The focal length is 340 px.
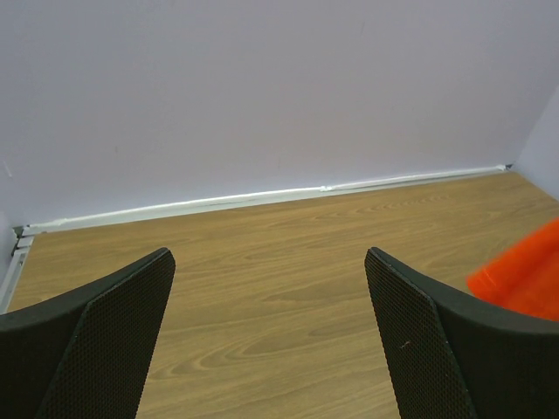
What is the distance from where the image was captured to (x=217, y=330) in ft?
1.568

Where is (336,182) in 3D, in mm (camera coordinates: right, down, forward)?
(125, -72, 786)

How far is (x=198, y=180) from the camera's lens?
680mm

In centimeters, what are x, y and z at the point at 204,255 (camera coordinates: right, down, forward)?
(-13.3, 7.0, 58.7)

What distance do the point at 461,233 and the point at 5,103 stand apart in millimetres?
819

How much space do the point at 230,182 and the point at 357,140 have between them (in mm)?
285

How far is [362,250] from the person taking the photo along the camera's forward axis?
623mm

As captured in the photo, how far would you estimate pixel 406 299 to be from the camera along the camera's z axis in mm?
103

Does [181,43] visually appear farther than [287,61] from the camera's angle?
No

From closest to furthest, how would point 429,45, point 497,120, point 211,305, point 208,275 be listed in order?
point 211,305, point 208,275, point 429,45, point 497,120

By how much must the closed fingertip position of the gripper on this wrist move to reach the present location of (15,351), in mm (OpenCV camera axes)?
(-44, 9, -87)

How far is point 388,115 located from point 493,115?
28.7 centimetres

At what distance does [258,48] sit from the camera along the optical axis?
0.560 metres

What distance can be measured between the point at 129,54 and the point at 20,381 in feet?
1.828

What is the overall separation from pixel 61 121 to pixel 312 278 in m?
0.478

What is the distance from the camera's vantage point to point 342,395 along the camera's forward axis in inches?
16.53

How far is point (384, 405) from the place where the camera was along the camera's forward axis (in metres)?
0.414

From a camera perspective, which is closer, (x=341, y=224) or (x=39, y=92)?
(x=39, y=92)

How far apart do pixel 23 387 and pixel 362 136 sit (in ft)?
2.387

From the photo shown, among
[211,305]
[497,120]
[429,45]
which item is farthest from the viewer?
[497,120]

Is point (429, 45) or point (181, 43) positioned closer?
point (181, 43)

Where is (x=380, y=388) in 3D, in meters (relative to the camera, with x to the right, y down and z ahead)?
(0.124, 0.221, 0.428)

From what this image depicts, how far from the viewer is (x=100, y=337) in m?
0.091

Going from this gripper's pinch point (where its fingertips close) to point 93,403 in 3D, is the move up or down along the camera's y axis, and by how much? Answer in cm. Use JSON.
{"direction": "down", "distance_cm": 3.3}

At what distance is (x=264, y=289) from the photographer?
0.540m

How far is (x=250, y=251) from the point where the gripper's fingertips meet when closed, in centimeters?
45.8

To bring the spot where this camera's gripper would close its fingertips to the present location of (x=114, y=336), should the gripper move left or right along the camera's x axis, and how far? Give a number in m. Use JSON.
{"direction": "left", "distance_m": 0.043}
